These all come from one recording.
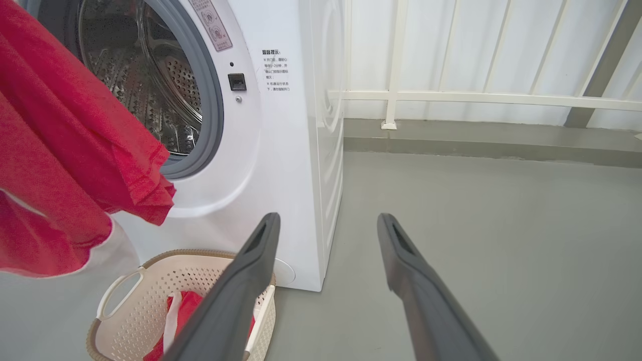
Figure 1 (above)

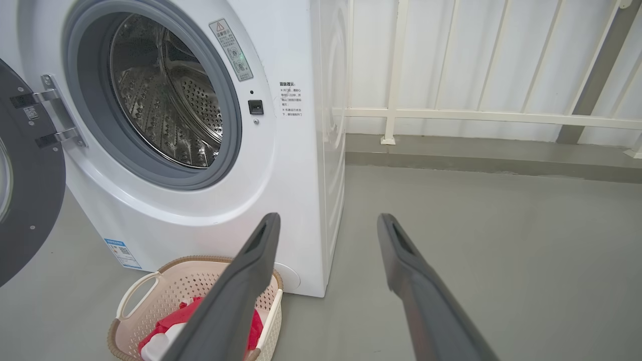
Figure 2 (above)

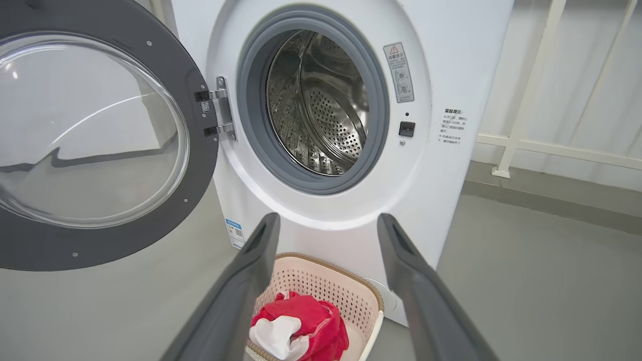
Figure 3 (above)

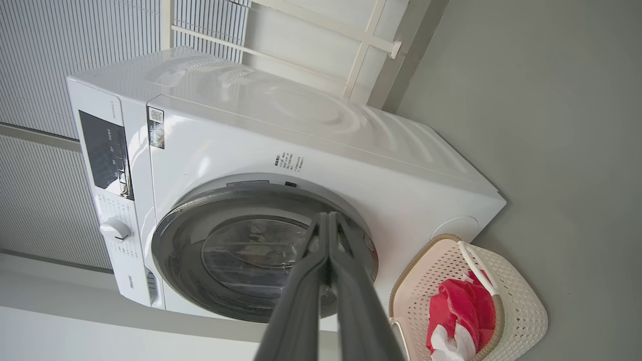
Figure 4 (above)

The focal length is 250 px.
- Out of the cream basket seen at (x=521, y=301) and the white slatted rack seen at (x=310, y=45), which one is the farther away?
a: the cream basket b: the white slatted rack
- b
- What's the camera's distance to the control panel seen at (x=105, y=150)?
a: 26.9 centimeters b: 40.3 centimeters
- b
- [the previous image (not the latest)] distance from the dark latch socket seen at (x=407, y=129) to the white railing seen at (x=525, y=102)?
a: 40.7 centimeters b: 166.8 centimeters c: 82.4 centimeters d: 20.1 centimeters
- c
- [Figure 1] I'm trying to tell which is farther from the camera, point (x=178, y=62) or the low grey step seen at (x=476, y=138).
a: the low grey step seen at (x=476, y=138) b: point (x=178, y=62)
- a
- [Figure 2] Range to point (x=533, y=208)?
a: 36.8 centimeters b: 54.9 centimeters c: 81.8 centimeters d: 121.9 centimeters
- c
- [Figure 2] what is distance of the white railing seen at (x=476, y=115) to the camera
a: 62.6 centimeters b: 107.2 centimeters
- b
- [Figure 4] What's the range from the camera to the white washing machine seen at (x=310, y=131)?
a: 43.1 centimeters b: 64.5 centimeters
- a
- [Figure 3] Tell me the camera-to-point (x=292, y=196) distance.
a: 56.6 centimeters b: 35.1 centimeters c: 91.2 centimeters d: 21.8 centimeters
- a
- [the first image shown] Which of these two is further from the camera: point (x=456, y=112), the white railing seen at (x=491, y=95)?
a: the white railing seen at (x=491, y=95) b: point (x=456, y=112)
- b
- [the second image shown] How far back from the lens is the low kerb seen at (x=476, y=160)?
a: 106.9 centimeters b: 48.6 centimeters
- a
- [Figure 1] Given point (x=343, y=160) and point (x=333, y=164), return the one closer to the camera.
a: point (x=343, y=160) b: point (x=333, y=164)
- b
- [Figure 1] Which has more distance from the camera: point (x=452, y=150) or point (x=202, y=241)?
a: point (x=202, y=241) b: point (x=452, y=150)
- b
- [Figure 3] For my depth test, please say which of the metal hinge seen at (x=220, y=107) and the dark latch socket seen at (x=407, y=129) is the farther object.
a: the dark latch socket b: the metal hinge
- b
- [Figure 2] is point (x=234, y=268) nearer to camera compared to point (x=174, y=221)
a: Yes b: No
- a
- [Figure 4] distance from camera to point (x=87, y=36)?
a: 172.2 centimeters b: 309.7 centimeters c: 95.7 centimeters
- c
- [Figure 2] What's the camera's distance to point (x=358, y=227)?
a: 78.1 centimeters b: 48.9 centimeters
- a
